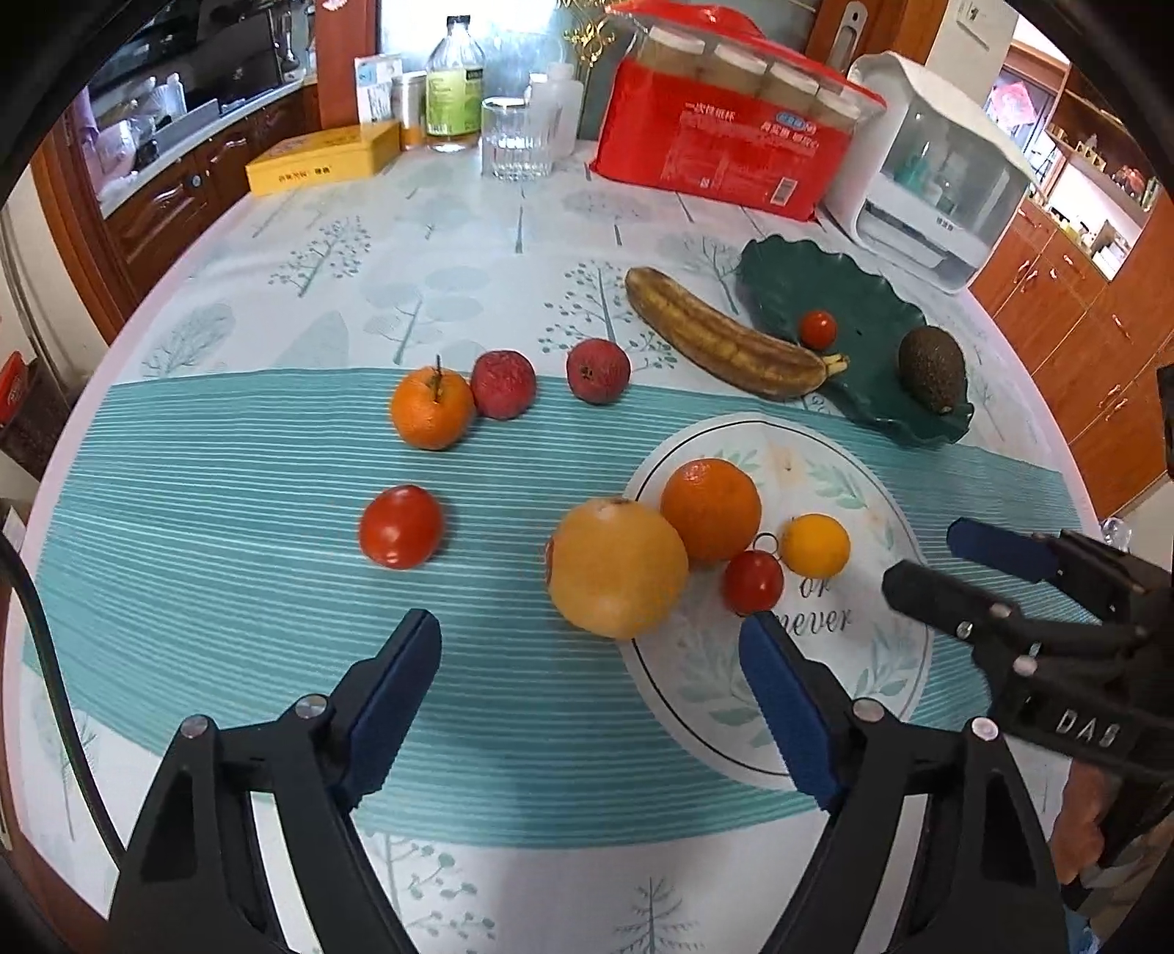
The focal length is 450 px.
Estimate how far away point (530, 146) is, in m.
0.37
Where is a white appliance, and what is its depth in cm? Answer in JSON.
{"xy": [910, 200], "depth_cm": 35.2}
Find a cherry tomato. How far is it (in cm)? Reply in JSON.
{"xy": [401, 528], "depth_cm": 16.4}
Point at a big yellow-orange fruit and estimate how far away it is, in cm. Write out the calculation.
Position in the image: (617, 564)
Edges: (554, 532), (674, 604)
Apparent size = √((674 - 554)² + (604 - 532)²) = 140 px
Actual size ≈ 4.9 cm
Depth = focal length × actual size / apparent size = 450 × 4.9 / 140 = 15.8 cm
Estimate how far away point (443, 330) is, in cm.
25.3
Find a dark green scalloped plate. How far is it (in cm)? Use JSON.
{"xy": [784, 279], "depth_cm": 32.8}
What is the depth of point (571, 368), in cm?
22.3
